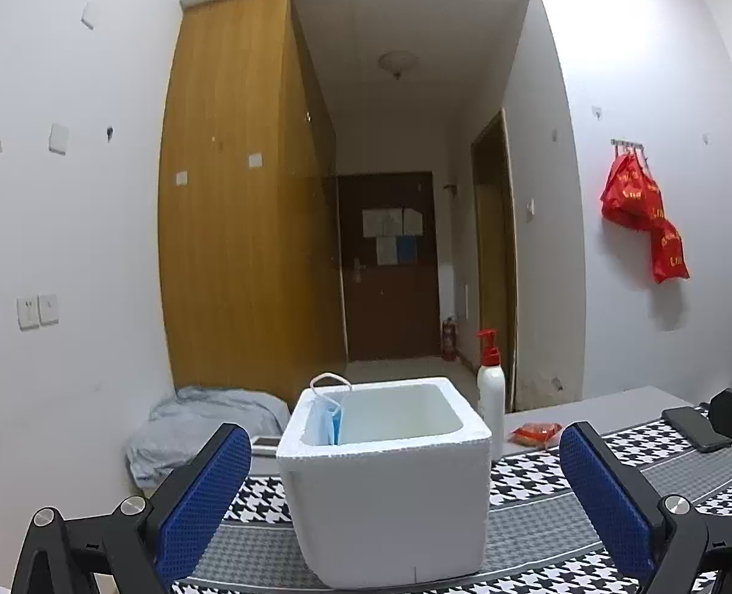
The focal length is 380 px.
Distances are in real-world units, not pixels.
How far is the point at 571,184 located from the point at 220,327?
1.658 m

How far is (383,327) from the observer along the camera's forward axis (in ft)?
13.407

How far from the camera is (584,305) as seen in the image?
1.395m

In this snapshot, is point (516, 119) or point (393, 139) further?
point (393, 139)

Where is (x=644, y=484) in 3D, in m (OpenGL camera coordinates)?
(0.066, -0.045, -0.063)

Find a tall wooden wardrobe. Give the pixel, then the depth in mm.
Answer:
[238, 234], 1504 mm

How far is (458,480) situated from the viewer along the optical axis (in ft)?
0.884

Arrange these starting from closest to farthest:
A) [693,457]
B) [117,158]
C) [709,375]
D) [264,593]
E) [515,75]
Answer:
[264,593]
[693,457]
[117,158]
[709,375]
[515,75]

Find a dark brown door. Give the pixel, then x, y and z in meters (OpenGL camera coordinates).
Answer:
[388, 265], at (0.244, 0.344, -4.038)

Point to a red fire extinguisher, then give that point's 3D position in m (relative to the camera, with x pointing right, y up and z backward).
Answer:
[448, 339], at (0.874, -0.445, -3.870)

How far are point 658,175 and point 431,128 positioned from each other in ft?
9.735

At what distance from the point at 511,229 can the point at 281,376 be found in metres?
1.664

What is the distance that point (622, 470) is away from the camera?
0.232ft

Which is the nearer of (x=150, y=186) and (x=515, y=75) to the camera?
(x=150, y=186)

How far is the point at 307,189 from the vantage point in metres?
2.208

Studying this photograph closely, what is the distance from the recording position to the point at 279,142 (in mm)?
1514

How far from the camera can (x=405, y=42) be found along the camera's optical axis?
6.952ft

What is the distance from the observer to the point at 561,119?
140.6 cm

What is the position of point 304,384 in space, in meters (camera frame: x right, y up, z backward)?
(-0.310, -0.432, -1.823)

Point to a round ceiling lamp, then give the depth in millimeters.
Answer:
(399, 64), 2400 millimeters

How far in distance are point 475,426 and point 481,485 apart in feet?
0.171
